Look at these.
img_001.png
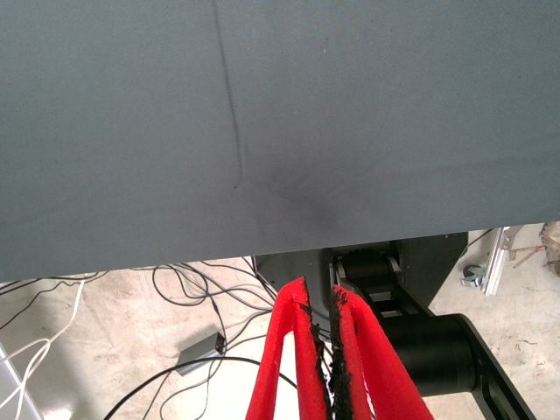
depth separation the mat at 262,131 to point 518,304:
1.26 m.
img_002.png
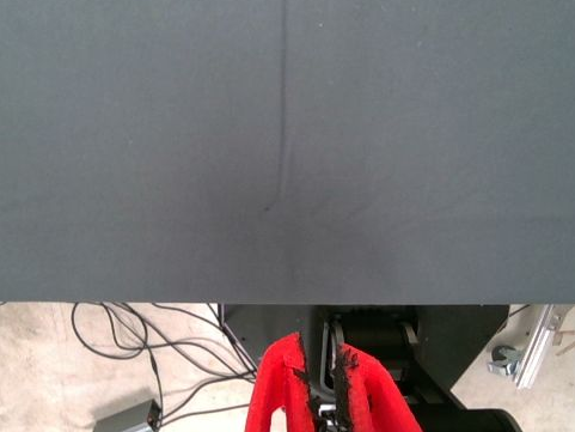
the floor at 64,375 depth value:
1.40 m.
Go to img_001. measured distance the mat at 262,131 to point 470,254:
1.41 m.
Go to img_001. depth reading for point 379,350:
0.08 m.
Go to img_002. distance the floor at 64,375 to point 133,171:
1.39 m.
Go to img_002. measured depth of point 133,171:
0.27 m.
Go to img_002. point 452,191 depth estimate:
0.29 m.
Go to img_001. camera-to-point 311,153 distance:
0.27 m.
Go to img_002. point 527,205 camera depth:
0.29 m.
